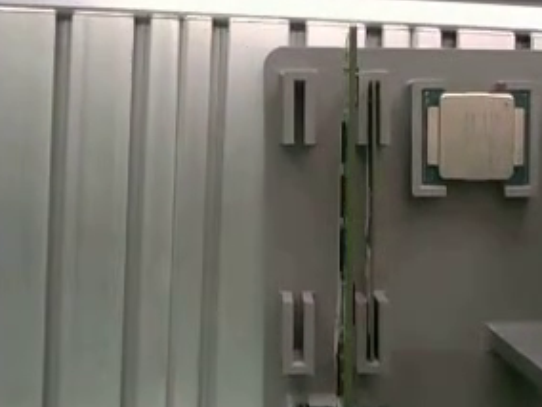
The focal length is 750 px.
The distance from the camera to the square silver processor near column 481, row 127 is 37.4 cm.
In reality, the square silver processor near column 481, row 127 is 4.8 cm wide.
